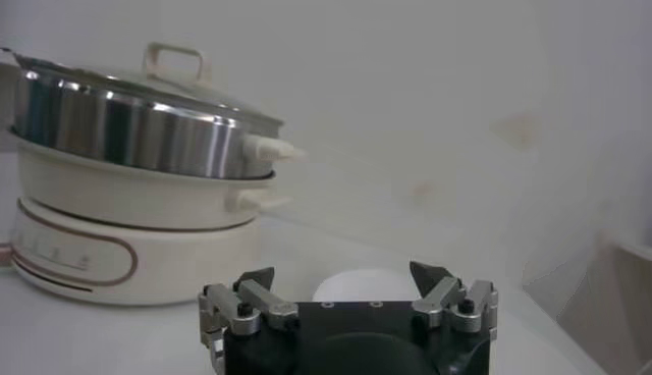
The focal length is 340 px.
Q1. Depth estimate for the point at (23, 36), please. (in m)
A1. I'd say 0.84 meters.

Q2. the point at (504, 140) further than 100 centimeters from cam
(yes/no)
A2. No.

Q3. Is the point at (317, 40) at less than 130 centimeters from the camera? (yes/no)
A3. Yes.

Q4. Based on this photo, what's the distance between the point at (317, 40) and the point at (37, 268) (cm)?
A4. Approximately 62 centimeters.

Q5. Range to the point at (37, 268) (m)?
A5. The point at (37, 268) sits about 0.32 meters away.

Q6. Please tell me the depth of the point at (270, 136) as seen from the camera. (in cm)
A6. It's 41 centimeters away.

